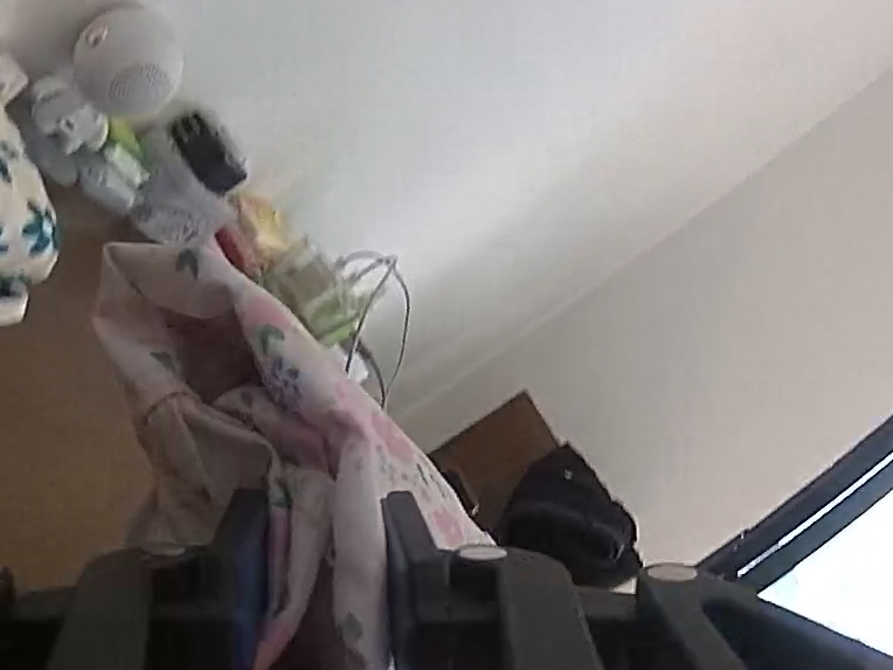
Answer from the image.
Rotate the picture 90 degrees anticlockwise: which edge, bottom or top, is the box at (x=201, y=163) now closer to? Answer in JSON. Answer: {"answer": "bottom"}
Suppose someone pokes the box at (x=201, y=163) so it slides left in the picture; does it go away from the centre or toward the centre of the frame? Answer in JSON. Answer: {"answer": "away from the centre"}
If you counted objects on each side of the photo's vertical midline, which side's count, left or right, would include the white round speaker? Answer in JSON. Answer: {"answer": "left"}
